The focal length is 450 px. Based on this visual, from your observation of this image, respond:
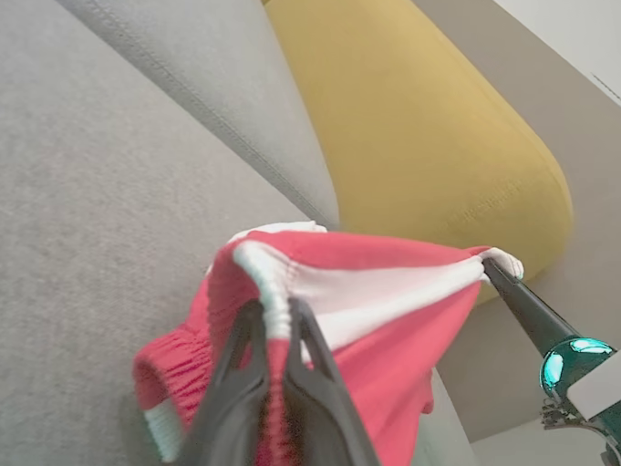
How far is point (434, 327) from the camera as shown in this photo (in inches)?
6.70

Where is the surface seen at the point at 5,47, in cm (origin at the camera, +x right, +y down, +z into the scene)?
(-14.7, -9.0, 20.9)

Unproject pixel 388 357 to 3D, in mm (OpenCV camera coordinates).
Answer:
(27, 44, 155)

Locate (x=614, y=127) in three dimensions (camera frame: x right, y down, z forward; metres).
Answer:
(0.598, -0.207, 0.940)

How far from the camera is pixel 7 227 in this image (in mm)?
147

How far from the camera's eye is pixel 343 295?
147 mm

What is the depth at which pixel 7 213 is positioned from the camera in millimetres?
150

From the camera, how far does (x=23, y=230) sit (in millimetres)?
152

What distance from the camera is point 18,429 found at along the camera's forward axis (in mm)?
112

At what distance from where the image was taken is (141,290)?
0.191m

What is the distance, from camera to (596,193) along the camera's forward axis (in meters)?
0.911

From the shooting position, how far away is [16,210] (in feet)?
0.508
